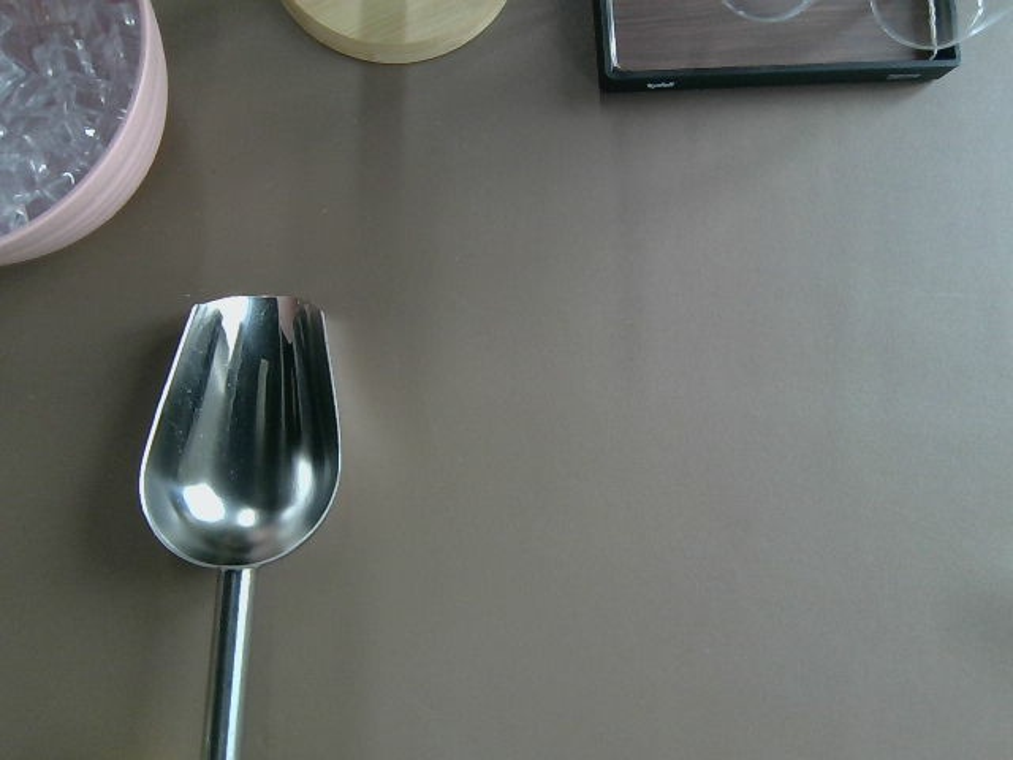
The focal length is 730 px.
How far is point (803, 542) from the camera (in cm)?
41.4
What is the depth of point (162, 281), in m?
0.411
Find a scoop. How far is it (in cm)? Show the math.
Location: (241, 444)
Endpoints: (138, 491), (300, 545)
Span in pixels = sqrt((300 - 138)^2 + (545 - 491)^2) = 171 px
Actual span ≈ 8.3 cm
Distance from the camera = focal length * actual span / span in pixels = 730 * 8.3 / 171 = 35.4 cm
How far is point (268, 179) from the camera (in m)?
0.420
